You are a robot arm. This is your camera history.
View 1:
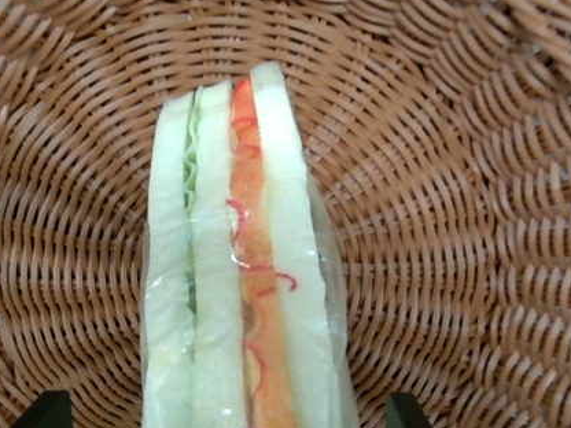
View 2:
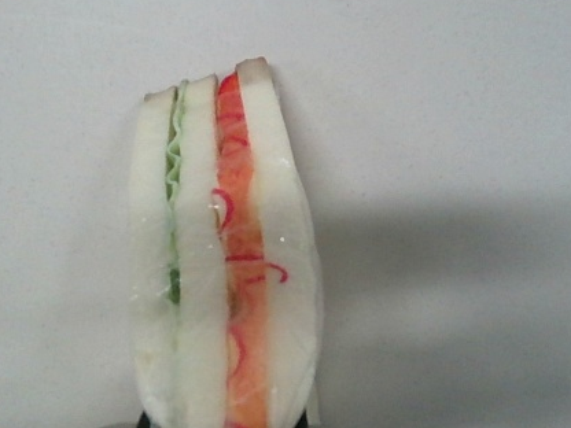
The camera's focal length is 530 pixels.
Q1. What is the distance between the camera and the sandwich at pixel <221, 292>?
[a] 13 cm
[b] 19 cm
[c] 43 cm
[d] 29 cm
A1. a

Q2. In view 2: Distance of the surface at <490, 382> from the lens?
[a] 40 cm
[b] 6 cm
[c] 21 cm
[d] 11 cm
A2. c

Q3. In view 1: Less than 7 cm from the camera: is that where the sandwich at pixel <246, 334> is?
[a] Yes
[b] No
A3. b

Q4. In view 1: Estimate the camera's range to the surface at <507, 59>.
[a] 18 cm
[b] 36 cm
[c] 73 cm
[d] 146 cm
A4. a

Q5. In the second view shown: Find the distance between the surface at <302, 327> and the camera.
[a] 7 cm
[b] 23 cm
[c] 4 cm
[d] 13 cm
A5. d

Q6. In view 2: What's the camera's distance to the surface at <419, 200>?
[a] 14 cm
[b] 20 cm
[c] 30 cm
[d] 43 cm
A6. b

